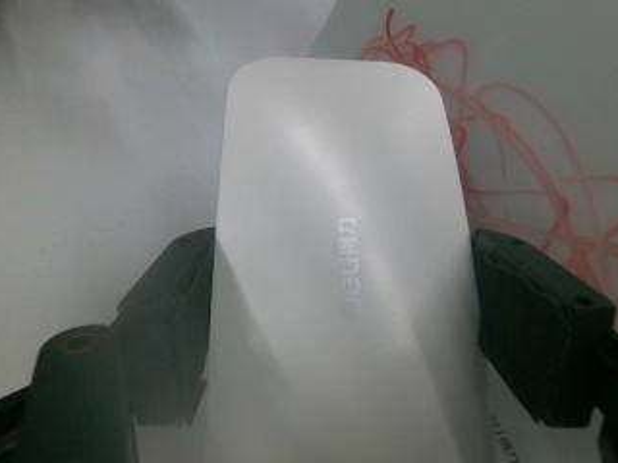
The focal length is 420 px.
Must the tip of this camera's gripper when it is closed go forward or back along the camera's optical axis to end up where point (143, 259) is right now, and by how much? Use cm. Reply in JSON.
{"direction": "forward", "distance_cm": 6.6}

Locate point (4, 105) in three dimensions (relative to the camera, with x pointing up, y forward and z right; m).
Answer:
(0.065, 0.213, -0.156)

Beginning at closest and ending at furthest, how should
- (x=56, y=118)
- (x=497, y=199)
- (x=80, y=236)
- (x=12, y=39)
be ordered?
1. (x=497, y=199)
2. (x=80, y=236)
3. (x=56, y=118)
4. (x=12, y=39)

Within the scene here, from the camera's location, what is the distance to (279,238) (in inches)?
3.34

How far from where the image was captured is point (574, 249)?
12.4 centimetres

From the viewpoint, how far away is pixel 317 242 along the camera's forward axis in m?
0.084

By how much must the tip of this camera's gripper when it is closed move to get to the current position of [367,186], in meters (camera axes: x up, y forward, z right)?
(0.016, -0.023, 0.004)

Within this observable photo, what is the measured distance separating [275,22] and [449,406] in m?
0.276

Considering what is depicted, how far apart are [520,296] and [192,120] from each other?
19.5 cm

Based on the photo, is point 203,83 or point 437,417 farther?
point 203,83

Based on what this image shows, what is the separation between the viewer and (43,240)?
17.7cm

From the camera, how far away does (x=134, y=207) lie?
19.2 cm

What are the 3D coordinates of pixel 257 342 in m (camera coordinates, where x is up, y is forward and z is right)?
(-0.021, 0.078, -0.009)

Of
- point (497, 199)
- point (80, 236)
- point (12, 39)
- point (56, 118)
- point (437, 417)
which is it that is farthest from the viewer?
point (12, 39)

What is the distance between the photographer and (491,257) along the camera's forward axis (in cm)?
8.3

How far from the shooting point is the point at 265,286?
81mm

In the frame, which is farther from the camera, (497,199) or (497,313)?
(497,199)

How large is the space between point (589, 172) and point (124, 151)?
0.639 ft

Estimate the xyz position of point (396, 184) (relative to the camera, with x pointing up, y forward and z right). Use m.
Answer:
(0.010, 0.090, 0.019)

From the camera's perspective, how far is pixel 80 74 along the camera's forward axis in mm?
232

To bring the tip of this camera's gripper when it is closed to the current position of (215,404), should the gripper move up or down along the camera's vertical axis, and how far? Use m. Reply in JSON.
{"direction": "down", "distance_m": 0.025}

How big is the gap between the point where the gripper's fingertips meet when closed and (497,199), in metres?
0.066

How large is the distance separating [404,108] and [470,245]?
36 millimetres

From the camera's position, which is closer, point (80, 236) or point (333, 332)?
point (333, 332)

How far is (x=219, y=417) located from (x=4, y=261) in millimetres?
145

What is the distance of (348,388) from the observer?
0.245 feet

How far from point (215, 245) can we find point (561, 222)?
0.104 metres
